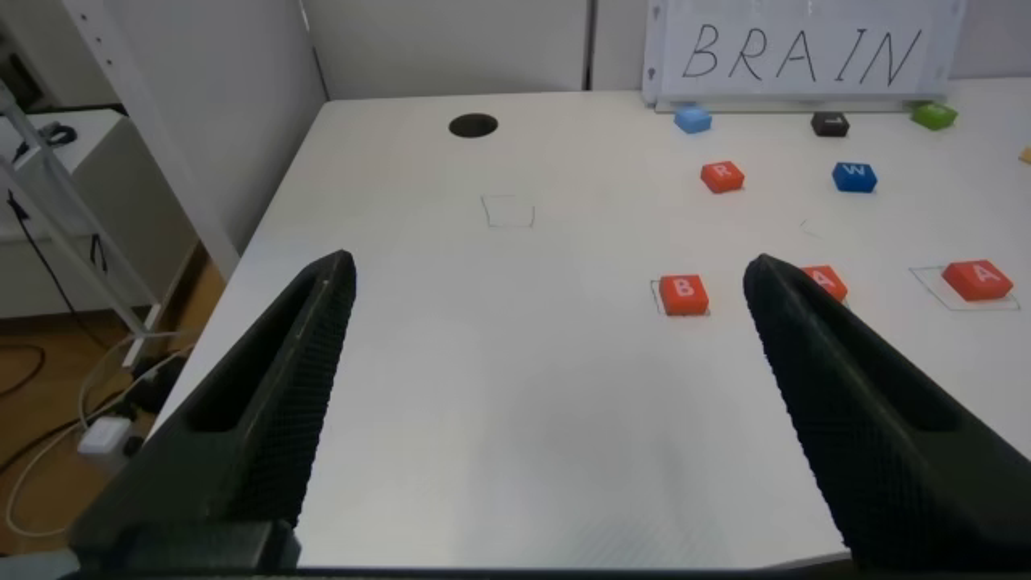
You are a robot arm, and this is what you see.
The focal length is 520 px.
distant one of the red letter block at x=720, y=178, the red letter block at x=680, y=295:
the red letter block at x=720, y=178
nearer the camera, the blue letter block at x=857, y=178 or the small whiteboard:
the blue letter block
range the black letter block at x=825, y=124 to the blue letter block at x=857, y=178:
10.3 centimeters
